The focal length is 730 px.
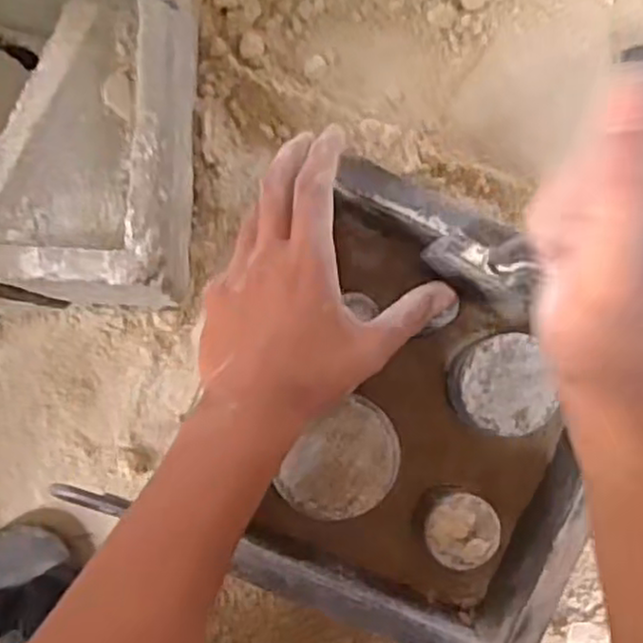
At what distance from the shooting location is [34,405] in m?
0.528

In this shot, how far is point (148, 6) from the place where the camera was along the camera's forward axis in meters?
0.449

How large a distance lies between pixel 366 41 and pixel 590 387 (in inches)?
14.06

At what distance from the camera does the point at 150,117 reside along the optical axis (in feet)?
1.461

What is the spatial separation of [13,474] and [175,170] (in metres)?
0.253

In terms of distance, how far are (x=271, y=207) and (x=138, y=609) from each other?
21.1cm

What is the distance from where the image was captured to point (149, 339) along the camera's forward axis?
52.6cm

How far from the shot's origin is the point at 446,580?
47.3 cm

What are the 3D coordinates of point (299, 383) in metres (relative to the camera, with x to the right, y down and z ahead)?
(-0.011, 0.033, 0.365)

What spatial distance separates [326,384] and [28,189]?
221mm

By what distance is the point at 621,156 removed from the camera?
22.9 centimetres

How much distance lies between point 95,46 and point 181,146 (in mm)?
74

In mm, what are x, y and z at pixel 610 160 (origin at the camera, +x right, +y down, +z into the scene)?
(89, -47, 231)

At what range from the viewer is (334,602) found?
0.400 m

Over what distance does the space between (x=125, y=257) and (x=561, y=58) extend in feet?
1.132

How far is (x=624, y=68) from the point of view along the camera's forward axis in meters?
0.550

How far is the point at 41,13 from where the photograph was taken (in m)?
0.472

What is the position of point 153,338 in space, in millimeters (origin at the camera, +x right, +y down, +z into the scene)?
(-120, 16, 526)
